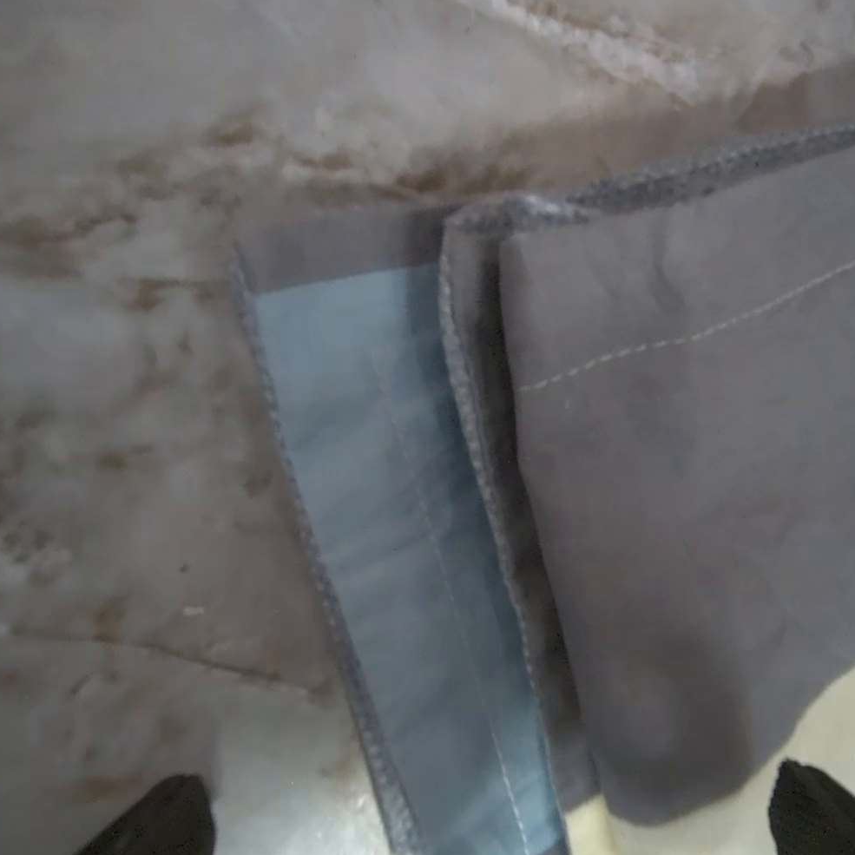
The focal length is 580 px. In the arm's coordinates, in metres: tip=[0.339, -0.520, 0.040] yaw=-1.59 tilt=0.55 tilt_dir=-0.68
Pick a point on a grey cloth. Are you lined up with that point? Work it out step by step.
Grey cloth: at (846, 371)
Spot straight below the gripper: (470, 746)
Error right in the picture ≈ 0.077 m
Error up in the picture ≈ 0.065 m
Picture right, in the arm's axes = (cos(yaw), sin(yaw)) = (cos(-1.59), sin(-1.59)) = (-0.019, -1.000)
Picture up, in the arm's axes = (-sin(yaw), cos(yaw)) = (1.000, -0.019)
Move = error right * picture right + error up * picture up = 0.077 * (-0.019, -1.000) + 0.065 * (1.000, -0.019) = (0.064, -0.078) m
Target = tip + move = (0.339, -0.520) + (0.064, -0.078) = (0.403, -0.598) m
Distance to move = sqrt(0.064^2 + (-0.078)^2) = 0.101 m
Lined up (within 0.02 m)? 0.101 >= 0.02, so no
